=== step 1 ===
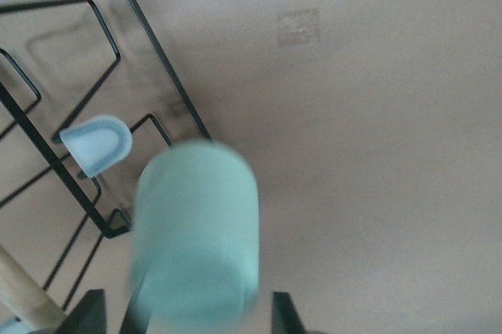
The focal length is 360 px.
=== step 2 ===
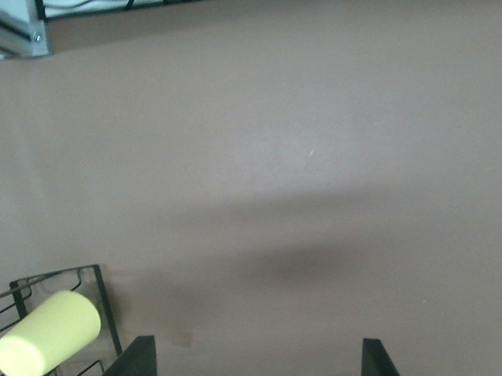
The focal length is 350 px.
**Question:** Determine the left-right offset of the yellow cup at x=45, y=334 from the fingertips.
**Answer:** 24.4 centimetres left

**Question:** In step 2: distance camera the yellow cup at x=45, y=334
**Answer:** About 37.1 centimetres

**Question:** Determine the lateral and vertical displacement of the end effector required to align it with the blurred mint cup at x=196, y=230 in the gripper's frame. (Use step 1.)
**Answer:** 0.3 centimetres right, 3.4 centimetres up

